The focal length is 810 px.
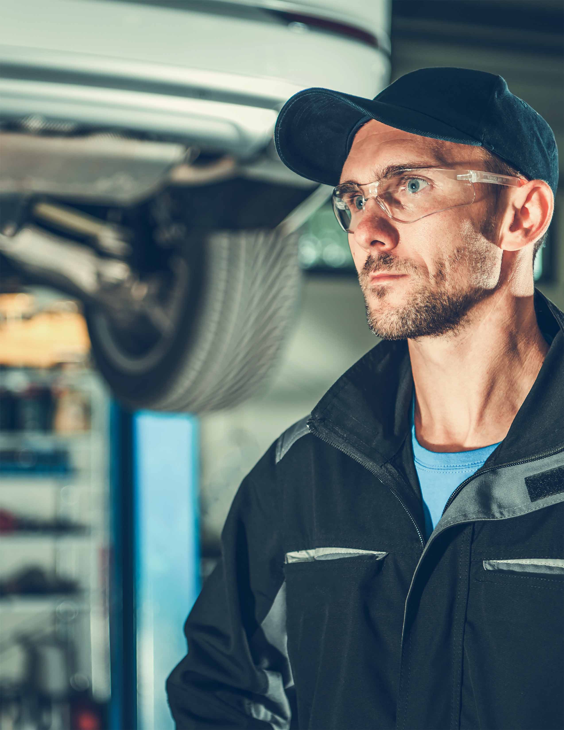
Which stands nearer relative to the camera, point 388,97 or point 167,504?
point 388,97

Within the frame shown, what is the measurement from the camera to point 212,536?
448 cm

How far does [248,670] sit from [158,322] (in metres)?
1.10

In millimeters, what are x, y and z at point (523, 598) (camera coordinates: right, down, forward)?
(198, 191, 667)

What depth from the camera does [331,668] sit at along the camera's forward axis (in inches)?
30.6

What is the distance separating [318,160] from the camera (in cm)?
88

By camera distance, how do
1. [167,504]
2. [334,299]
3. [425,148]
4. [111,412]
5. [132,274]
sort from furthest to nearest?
1. [334,299]
2. [111,412]
3. [167,504]
4. [132,274]
5. [425,148]

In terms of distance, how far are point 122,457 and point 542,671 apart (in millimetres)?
3239

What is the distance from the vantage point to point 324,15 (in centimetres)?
110

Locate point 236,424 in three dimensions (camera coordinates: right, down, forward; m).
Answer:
(-0.26, 0.35, 4.75)

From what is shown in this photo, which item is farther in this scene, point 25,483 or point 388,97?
point 25,483

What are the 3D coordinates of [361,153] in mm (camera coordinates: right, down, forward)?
(76, -202, 781)

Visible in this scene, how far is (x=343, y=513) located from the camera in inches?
31.3

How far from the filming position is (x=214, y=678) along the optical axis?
869 millimetres

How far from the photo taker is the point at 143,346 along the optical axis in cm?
193

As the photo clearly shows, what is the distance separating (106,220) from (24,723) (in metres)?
2.65

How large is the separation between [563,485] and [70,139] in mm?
930

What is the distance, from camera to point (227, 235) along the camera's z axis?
1.60 metres

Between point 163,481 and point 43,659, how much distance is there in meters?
1.40

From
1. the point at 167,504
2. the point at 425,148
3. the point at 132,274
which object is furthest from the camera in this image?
the point at 167,504

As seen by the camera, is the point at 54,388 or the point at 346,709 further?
the point at 54,388

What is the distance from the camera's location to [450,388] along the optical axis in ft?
2.58

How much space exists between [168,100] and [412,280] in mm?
514
